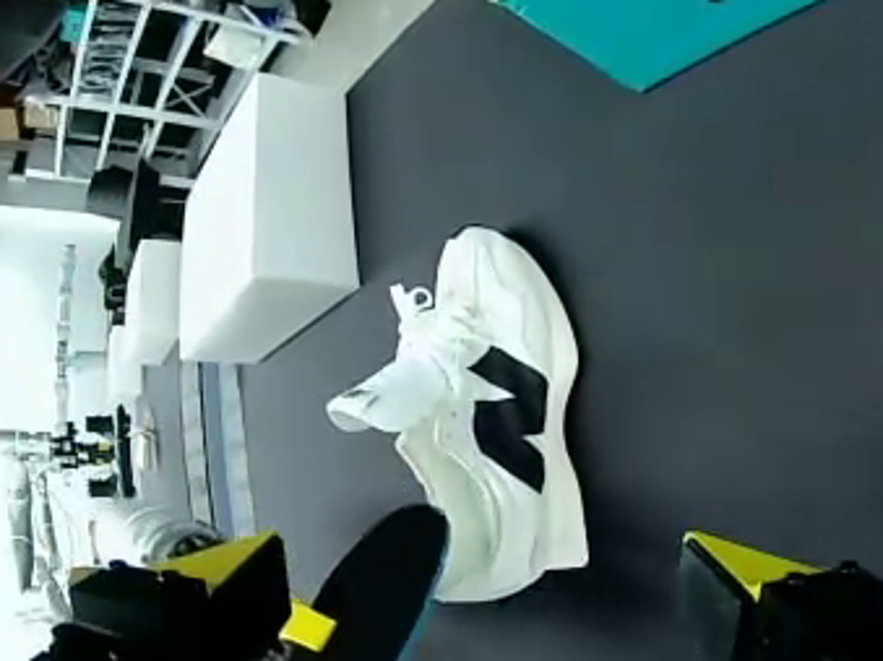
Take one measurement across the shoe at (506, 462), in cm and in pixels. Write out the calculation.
Actual size ≈ 24.5 cm
Edge pixels: (404, 289), (567, 565)
Apparent size = √((567 - 404)² + (565 - 289)²) = 321 px
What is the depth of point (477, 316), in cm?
40.3
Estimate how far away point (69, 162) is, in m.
3.646
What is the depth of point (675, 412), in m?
0.350
